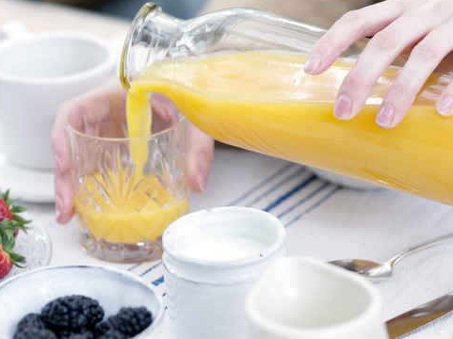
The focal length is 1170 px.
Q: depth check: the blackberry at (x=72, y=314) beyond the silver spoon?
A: No.
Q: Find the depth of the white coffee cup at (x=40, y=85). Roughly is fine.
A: It's 0.78 m away.
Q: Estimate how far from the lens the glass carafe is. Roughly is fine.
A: The depth is 0.66 m.
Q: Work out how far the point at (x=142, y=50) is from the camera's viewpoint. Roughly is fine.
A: Approximately 0.69 m.
